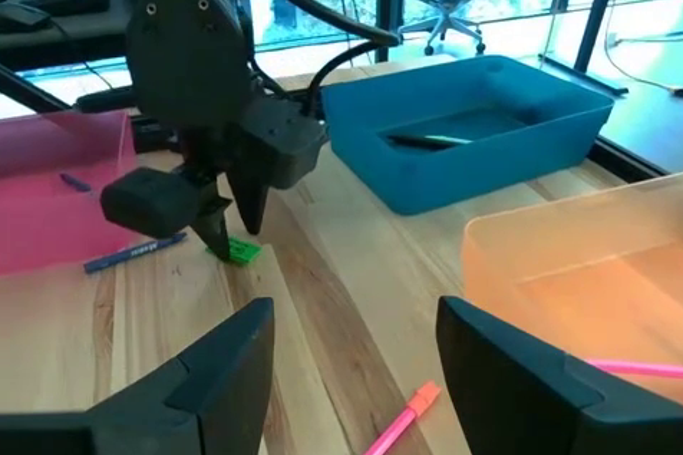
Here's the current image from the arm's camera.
gripper goes 10 centimeters forward, fingertips past the green eraser seen at 243,250?
No

For avoiding the green eraser seen at 243,250, which lateral direction is correct for the gripper?
Right

